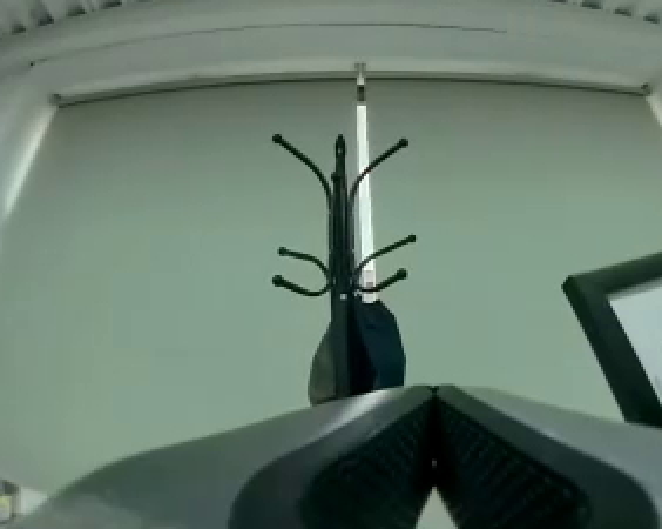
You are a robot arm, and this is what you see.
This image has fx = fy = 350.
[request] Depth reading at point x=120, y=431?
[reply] roughly 1.15 m
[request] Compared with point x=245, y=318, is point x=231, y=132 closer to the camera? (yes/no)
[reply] no
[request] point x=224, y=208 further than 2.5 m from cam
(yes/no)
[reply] no
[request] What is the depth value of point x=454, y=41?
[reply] roughly 1.36 m
